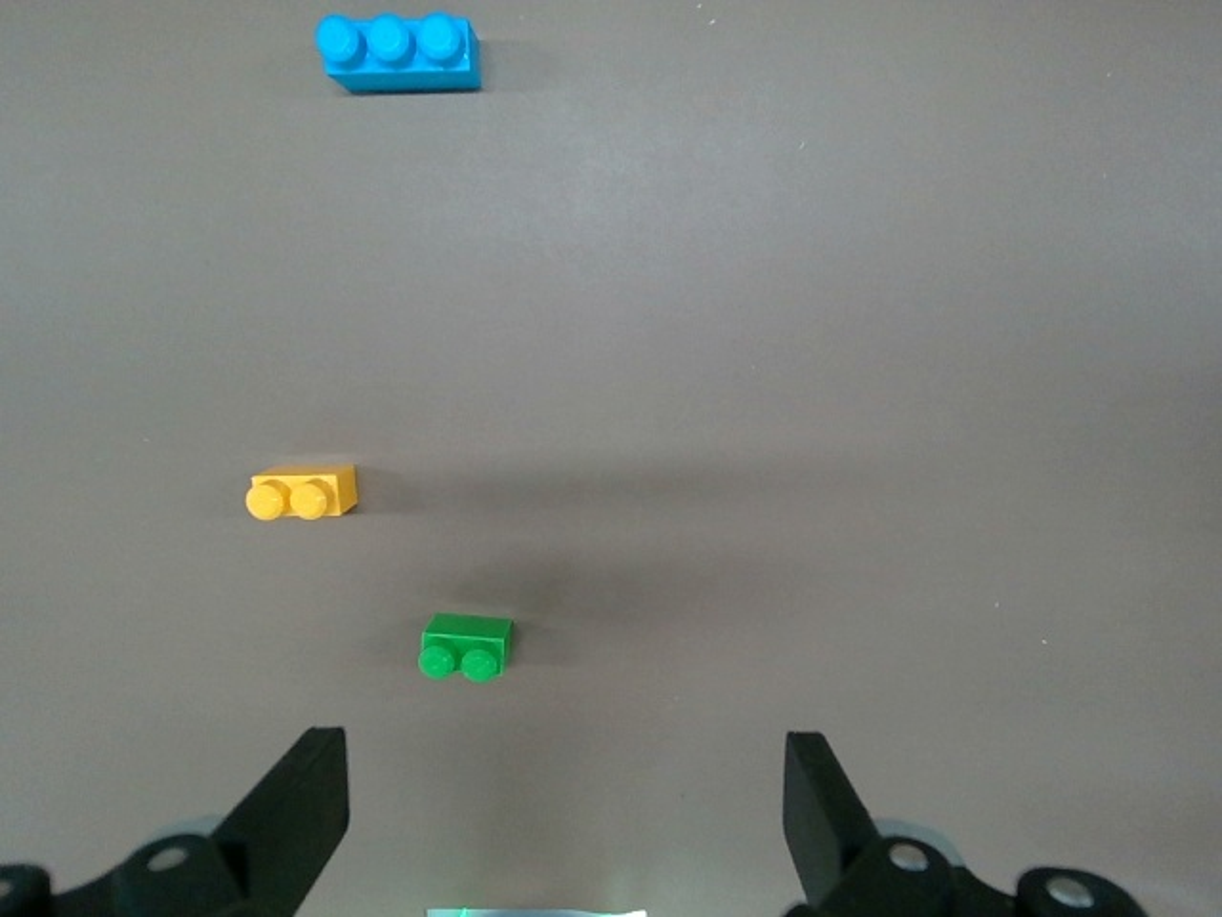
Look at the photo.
Vertical direction in the photo, the blue brick at pixel [388, 52] to the green two-stud plastic brick at pixel [468, 644]: down.
Looking at the image, the blue brick at pixel [388, 52] is positioned relative to the small orange-yellow two-stud plastic block at pixel [308, 491] in this vertical direction: up.
To be horizontally centred in the photo, the blue brick at pixel [388, 52] would need to move right.
